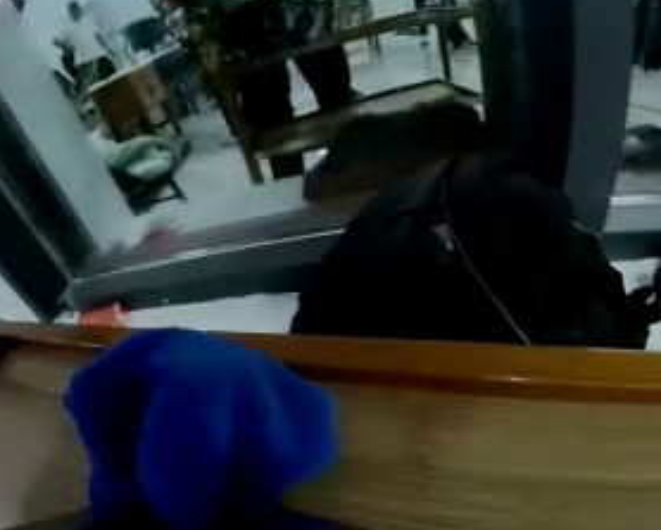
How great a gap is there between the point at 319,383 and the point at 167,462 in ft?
0.202

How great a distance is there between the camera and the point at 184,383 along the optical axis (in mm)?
87

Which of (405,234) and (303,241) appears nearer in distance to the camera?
(405,234)

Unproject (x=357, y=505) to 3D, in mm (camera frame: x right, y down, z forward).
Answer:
(13, 69, 96)

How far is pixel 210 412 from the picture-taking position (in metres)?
0.086

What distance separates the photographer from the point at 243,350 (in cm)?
10.3

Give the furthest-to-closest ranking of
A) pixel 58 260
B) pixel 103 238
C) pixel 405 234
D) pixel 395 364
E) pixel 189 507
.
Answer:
pixel 103 238 → pixel 58 260 → pixel 405 234 → pixel 395 364 → pixel 189 507

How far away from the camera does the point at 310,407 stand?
0.105m

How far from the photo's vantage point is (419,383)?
0.119 m

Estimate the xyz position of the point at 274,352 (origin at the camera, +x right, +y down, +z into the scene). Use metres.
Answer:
(-0.019, 0.032, 0.129)

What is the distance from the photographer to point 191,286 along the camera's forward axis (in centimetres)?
58.4

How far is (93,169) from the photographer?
81.8 cm

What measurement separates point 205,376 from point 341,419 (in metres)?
0.050

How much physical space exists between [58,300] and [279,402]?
0.754 m

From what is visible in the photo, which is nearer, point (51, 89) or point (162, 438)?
point (162, 438)

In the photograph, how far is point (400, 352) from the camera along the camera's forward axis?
0.122 metres

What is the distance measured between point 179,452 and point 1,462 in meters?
0.130

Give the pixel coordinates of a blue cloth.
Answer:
[193,424]
